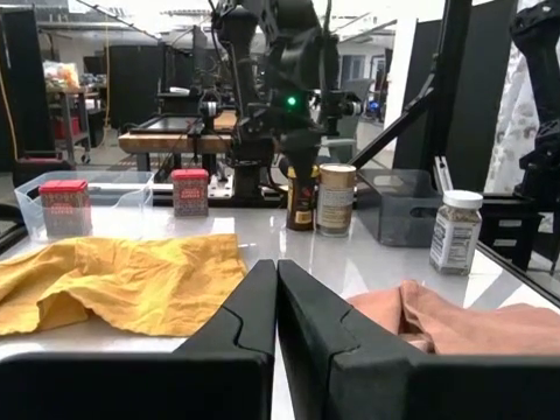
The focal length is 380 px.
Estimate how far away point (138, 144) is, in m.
1.754
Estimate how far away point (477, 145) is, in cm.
293.1
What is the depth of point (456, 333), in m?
0.341
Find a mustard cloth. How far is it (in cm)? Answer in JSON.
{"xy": [154, 286], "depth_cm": 45.3}
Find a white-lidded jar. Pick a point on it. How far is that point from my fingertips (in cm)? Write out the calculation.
Where the fingertips would meet: at (279, 279), depth ≈ 11.0 cm
White-lidded jar: at (457, 216), depth ≈ 47.7 cm
Forward = object depth − fingertip depth = 47.7 − 11.0 = 36.7 cm
Right of the fingertips ≈ 26.1 cm
Down from the fingertips ≈ -1.5 cm
Distance = √(forward² + right² + down²) = √(36.7² + 26.1² + (-1.5)²) = 45.1 cm
